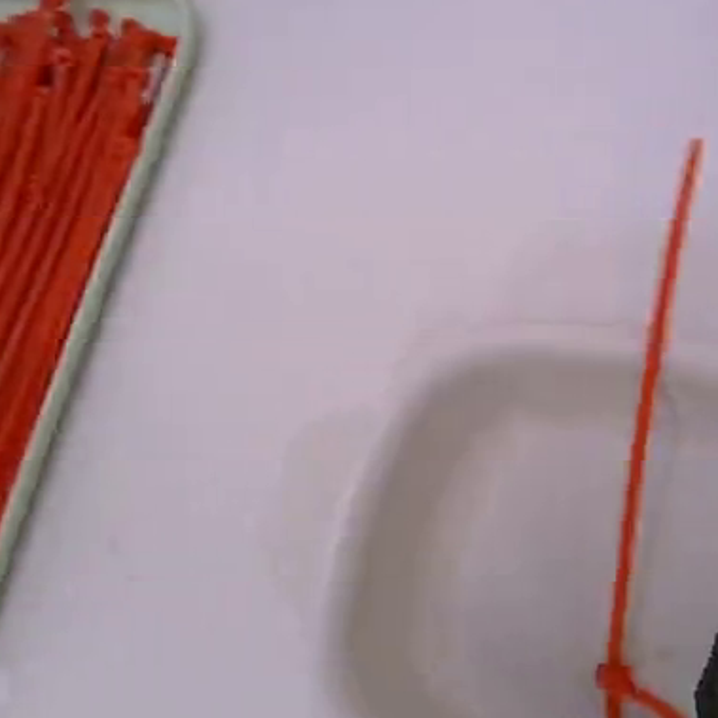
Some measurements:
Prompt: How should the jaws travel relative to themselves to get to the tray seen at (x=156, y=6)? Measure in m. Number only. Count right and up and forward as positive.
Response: -0.092, 0.092, 0.329

